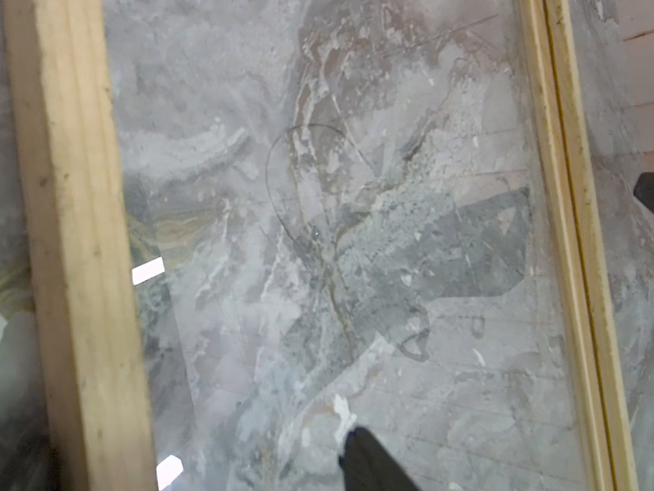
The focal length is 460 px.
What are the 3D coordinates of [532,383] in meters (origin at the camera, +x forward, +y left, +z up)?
(0.297, -0.103, -0.067)

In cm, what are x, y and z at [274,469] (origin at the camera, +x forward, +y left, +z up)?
(14.4, 1.7, -6.1)

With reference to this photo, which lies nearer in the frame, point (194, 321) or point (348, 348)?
point (194, 321)

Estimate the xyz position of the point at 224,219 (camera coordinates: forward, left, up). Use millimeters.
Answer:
(131, 30, 7)

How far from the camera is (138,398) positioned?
0.307ft

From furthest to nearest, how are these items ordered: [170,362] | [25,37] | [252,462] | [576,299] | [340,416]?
[576,299]
[340,416]
[252,462]
[170,362]
[25,37]

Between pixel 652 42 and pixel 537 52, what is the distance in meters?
0.343

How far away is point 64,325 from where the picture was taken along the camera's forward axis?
3.29 inches

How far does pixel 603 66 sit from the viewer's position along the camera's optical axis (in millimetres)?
474

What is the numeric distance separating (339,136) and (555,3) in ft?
0.775

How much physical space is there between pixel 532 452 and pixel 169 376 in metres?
0.234

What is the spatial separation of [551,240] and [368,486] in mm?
283

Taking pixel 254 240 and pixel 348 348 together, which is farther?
pixel 348 348

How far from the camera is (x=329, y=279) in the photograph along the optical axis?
0.167 metres

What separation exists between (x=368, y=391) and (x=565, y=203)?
221 mm

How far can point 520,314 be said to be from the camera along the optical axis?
0.291m

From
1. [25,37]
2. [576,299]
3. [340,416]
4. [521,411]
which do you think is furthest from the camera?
[576,299]

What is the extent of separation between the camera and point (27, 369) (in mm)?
88

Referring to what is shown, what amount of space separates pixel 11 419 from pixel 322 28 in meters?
0.150

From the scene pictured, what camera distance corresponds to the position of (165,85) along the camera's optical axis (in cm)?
11.5

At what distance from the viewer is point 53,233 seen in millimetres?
82

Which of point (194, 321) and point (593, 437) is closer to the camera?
point (194, 321)

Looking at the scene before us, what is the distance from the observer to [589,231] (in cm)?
35.0
